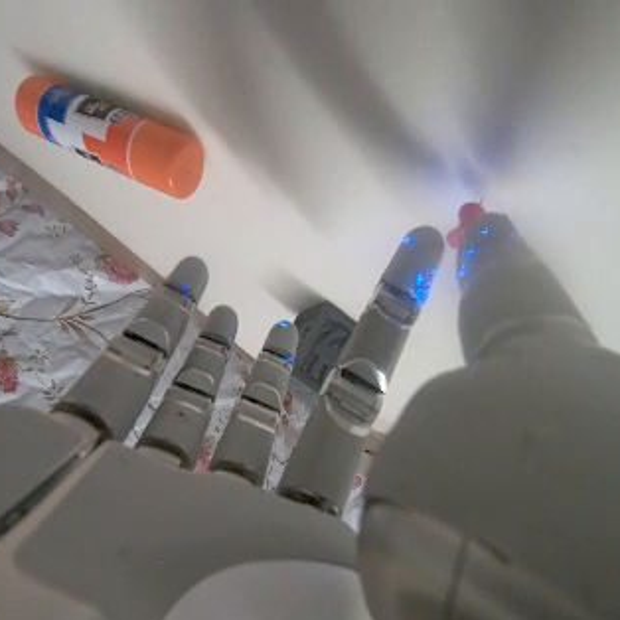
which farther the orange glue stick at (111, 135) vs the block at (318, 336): The block.
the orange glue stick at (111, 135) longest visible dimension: 103 mm.
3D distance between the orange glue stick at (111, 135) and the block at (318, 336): 157 mm.
